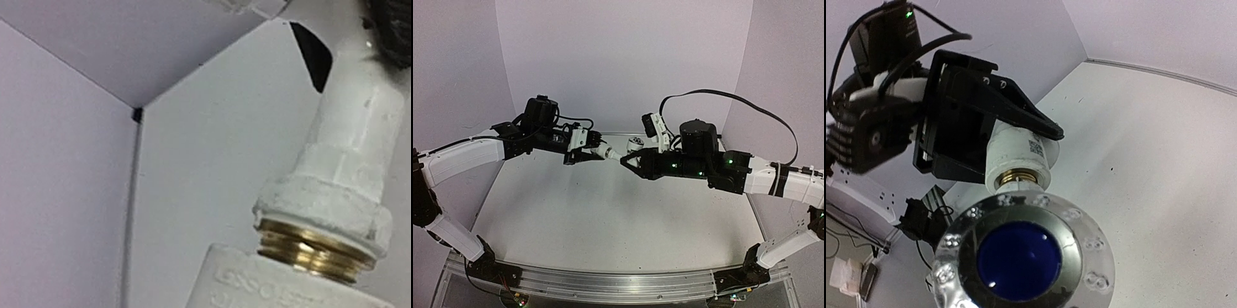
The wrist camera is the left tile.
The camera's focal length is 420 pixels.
I'd like the distance from the camera to the tap at 358,129.
a: 7.2 centimetres b: 14.1 centimetres
Answer:
a
How far away from the viewer does pixel 151,218 sit?
a: 67.6 centimetres b: 146.6 centimetres c: 317.8 centimetres d: 31.2 centimetres
Answer:
a
Is pixel 155,116 nearer to the camera than pixel 241,292, or the other way round?
a: pixel 155,116 b: pixel 241,292
Answer:
b
How far do you reckon pixel 151,218 is from the tap at 358,129?
a: 38.0 centimetres b: 62.5 centimetres
Answer:
b
Work out how far pixel 235,192 is from the camera's viewpoint.
a: 55.9 centimetres b: 26.7 centimetres
Answer:
a
What depth would a depth sensor at the camera report for pixel 347,117?
a: 7.3 centimetres b: 13.1 centimetres c: 2.3 centimetres d: 4.1 centimetres
Answer:
a
Straight-line distance, pixel 155,116 to pixel 247,65?
a: 23.5 centimetres b: 246.6 centimetres c: 51.5 centimetres d: 112.7 centimetres
Answer:
a
